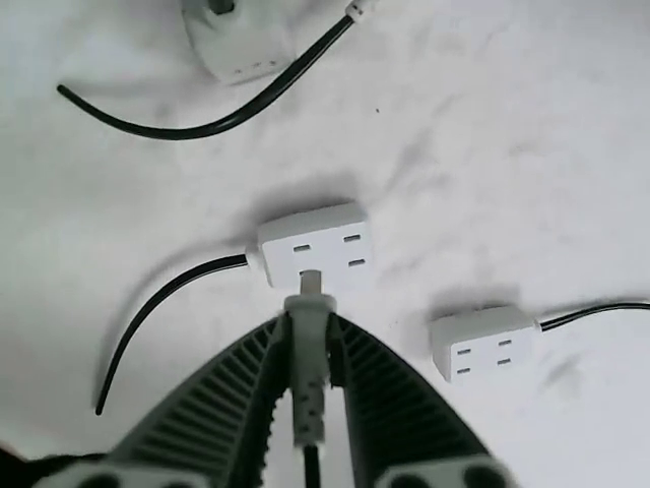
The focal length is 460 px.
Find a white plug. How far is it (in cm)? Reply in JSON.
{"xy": [479, 343], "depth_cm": 22.6}
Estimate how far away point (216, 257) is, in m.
0.214
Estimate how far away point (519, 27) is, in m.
0.177
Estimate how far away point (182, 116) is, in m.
0.187
